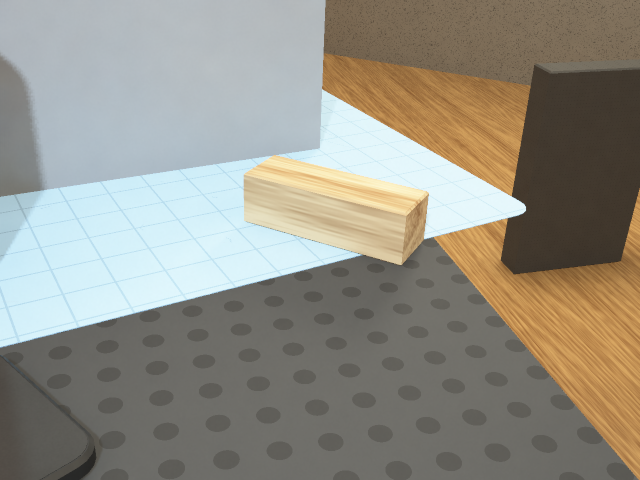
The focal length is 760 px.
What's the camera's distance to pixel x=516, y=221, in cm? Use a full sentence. Along the camera's viewing axis, pixel x=516, y=221 is 192.9 cm out.
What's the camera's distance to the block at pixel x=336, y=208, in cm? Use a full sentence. Along the camera's viewing axis, the block at pixel x=336, y=208 is 35.8 cm out.
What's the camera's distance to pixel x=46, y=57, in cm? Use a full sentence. Along the camera's viewing axis, pixel x=46, y=57 is 38.4 cm out.
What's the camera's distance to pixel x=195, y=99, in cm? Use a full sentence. Along the camera's viewing axis, pixel x=195, y=99 is 43.0 cm out.
